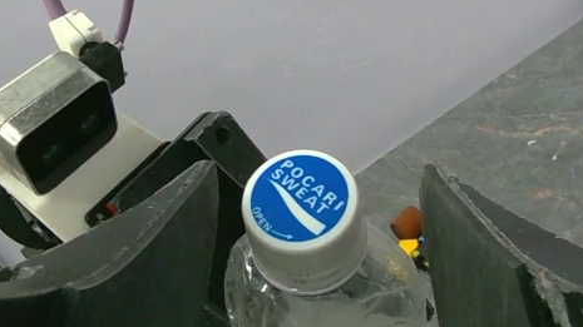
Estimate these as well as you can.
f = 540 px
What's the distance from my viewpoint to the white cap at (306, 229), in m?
Around 0.127 meters.
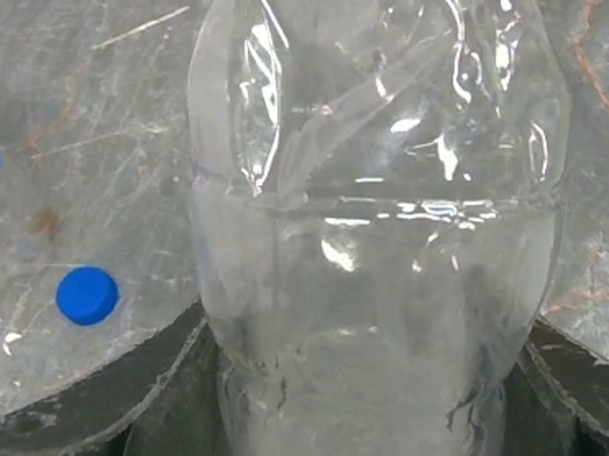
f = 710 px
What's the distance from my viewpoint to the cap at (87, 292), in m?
Around 0.373 meters.
